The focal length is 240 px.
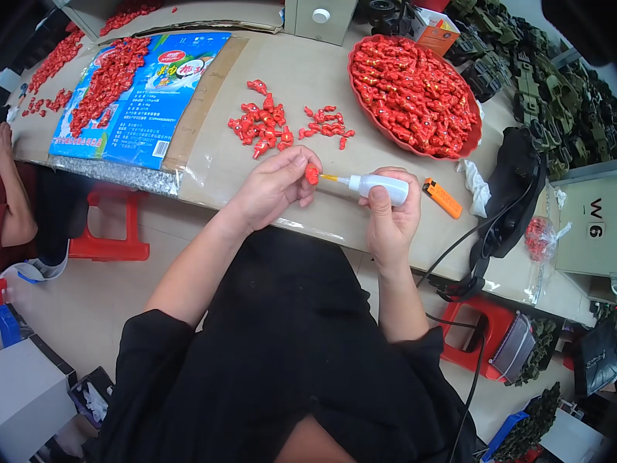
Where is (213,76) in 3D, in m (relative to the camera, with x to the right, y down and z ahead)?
(-0.152, -0.258, 0.305)

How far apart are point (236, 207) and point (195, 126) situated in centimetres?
16.7

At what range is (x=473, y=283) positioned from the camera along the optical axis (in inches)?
12.96

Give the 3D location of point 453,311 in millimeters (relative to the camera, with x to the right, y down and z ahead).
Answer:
(736, 382, 976)

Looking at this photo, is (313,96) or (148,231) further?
(148,231)

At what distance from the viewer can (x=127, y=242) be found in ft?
2.87

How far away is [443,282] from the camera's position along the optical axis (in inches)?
15.36

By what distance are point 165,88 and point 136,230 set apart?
86.6cm

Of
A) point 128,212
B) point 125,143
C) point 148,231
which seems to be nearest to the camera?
point 125,143

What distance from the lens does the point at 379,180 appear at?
22.8cm

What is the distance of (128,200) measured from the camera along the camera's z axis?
2.836 feet

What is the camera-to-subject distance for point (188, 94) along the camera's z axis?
298 millimetres

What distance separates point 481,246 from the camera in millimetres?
314

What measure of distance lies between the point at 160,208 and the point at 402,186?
1128 millimetres

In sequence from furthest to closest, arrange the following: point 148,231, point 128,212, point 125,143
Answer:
point 148,231
point 128,212
point 125,143

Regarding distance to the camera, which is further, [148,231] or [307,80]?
[148,231]

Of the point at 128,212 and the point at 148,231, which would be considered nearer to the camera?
the point at 128,212

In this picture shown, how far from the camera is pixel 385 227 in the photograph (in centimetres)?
23.3

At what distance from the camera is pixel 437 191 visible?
316 mm

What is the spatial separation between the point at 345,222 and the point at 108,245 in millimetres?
1212

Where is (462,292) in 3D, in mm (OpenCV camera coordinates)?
(281, 104, 353)

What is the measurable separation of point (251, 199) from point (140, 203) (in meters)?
1.03

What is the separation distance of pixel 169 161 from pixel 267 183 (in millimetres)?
181
